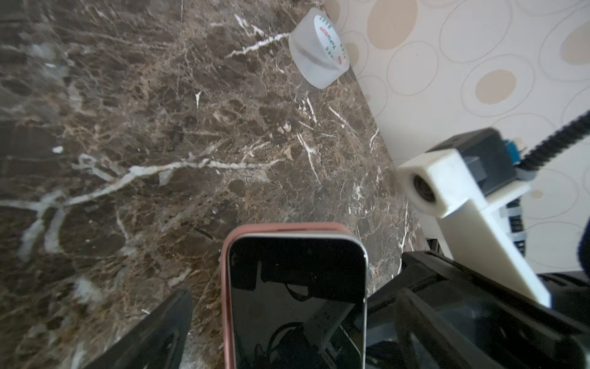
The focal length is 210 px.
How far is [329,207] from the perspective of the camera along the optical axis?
278mm

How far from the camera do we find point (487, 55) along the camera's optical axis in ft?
1.30

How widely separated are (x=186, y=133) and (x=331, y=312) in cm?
16.2

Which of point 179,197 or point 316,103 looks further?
point 316,103

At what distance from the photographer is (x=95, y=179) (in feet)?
0.42

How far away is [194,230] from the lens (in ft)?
0.52

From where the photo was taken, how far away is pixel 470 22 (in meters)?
0.40

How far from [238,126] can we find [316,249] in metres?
0.16

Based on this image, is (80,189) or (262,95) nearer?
(80,189)

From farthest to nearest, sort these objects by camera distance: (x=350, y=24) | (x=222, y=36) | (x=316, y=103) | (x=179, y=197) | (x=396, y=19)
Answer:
(x=350, y=24)
(x=396, y=19)
(x=316, y=103)
(x=222, y=36)
(x=179, y=197)

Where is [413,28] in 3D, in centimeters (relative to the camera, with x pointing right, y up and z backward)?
(26.3, 31.7, -44.9)

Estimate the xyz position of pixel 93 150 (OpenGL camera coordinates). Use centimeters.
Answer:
(-12.5, 2.0, -13.0)

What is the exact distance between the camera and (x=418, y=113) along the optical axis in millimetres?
496

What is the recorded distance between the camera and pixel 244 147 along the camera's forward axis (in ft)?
0.69

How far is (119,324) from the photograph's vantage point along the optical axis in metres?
0.12

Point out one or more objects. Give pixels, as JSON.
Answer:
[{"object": "pink phone case", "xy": [284, 228]}]

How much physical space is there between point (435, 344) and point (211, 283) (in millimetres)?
140

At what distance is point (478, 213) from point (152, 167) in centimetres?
20.4
